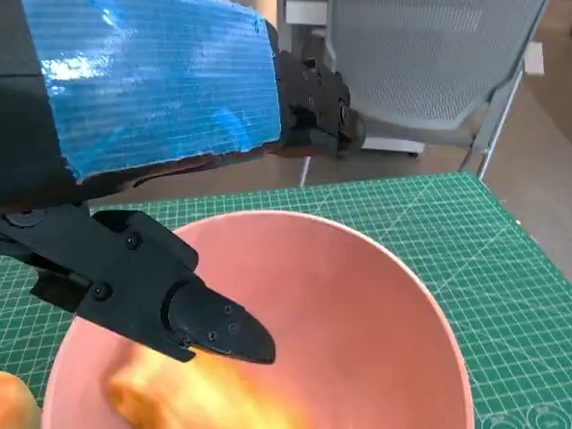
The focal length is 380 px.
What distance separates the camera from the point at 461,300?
1.072 feet

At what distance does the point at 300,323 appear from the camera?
0.877 ft

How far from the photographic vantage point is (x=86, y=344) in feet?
0.58

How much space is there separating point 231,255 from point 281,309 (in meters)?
0.06

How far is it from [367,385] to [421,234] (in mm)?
193

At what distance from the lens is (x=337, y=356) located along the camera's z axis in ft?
0.83

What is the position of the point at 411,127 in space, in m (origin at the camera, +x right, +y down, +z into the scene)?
(0.329, -0.230, 0.996)

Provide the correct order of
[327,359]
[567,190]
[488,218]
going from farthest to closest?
[567,190]
[488,218]
[327,359]

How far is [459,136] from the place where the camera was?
1028 millimetres

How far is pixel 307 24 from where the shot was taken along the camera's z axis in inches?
40.66

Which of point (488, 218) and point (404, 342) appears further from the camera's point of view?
point (488, 218)

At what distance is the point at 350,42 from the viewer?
2.794 ft

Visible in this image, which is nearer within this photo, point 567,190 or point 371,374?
point 371,374

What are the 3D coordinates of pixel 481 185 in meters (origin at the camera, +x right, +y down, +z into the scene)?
(0.230, -0.033, 0.445)

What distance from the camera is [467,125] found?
3.309 ft

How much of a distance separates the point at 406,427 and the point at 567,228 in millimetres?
1476

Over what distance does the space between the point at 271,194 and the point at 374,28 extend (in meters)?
0.59

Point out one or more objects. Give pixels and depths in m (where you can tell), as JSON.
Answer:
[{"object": "bread", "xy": [182, 404]}, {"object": "bowl", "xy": [360, 308], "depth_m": 0.248}]
